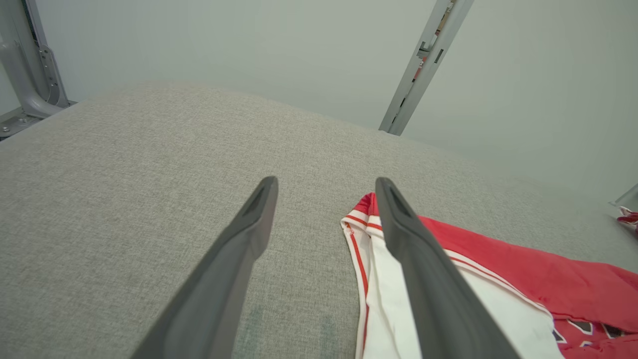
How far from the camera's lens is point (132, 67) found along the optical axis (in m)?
0.639

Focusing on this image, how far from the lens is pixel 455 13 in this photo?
562 mm

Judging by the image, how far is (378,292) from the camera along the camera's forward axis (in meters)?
0.177

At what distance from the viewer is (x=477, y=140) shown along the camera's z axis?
750 millimetres

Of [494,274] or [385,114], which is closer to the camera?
[494,274]

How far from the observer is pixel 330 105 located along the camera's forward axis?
27.45 inches

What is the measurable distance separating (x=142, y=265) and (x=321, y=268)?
0.126m

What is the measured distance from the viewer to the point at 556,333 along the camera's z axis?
0.189 metres

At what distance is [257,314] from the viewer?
15.4 cm

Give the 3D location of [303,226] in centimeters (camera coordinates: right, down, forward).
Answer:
(-1.5, 5.0, 21.4)

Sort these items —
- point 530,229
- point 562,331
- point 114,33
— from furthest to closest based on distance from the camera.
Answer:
1. point 114,33
2. point 530,229
3. point 562,331

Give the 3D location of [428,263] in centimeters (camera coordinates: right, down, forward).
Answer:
(3.0, 2.6, 6.7)

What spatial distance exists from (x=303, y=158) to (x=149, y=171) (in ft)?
0.510

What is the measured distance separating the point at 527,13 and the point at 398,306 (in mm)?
756

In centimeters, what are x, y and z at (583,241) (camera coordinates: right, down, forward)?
(36.4, 10.0, 31.5)

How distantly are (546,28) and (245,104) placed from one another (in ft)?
2.456

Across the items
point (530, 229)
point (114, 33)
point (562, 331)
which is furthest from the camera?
point (114, 33)

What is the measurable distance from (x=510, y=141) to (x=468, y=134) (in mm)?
145

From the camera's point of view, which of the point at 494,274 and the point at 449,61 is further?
the point at 449,61

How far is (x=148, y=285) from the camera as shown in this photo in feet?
0.490

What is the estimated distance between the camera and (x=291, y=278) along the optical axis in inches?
6.98

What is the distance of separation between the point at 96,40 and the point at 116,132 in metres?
0.586

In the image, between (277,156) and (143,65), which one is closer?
(277,156)
